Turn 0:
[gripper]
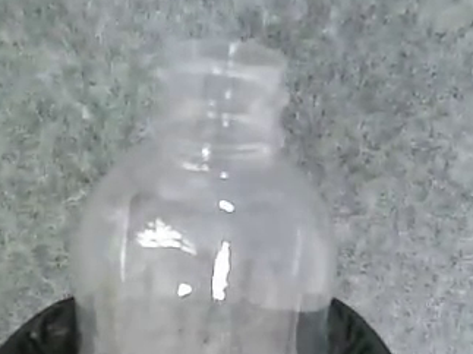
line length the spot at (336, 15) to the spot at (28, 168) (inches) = 4.2
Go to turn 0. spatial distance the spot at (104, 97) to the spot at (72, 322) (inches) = 3.4
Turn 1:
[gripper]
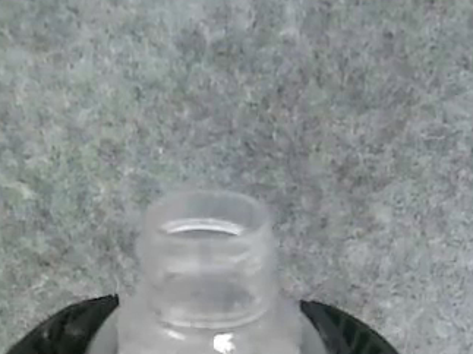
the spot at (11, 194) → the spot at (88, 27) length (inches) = 1.8
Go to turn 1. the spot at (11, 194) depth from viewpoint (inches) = 6.7
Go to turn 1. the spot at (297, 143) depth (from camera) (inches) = 7.2
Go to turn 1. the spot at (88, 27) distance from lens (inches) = 6.6
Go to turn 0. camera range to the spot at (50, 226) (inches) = 7.7
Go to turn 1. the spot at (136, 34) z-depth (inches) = 6.7
